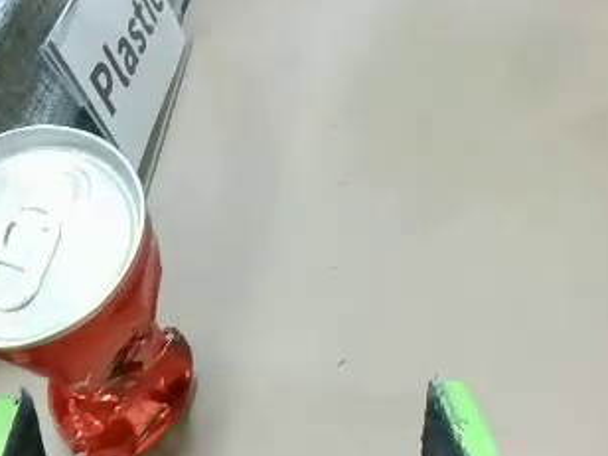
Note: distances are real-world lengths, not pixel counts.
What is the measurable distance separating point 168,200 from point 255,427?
11.3cm

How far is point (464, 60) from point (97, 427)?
27.2 cm

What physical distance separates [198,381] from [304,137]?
13.3 cm

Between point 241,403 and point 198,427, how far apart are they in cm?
1.7

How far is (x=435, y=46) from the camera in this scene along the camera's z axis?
0.380 m

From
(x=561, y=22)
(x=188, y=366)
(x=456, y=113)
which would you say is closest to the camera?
(x=188, y=366)

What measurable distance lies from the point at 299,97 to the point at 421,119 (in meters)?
0.062

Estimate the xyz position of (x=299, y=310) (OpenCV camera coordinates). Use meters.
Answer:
(-0.002, 0.031, 0.271)

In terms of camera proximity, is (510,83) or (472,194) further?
(510,83)

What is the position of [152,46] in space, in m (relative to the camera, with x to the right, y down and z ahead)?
(-0.073, -0.089, 0.337)

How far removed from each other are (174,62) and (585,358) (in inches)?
9.61

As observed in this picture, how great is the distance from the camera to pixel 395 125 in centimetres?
33.8

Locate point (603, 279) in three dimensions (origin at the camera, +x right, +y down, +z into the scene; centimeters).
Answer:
(12.4, 2.1, 27.9)

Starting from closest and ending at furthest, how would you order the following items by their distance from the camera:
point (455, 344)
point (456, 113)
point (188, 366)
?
1. point (188, 366)
2. point (455, 344)
3. point (456, 113)

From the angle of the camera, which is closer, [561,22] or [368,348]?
[368,348]

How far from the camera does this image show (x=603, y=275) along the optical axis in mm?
281

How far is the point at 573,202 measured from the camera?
0.306 metres

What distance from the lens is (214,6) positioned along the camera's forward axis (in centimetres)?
40.7

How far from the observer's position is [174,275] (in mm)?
281

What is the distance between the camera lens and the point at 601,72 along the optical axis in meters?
0.369

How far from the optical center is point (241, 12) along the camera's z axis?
40.3 centimetres

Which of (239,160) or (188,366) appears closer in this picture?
(188,366)

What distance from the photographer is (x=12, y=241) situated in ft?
0.460
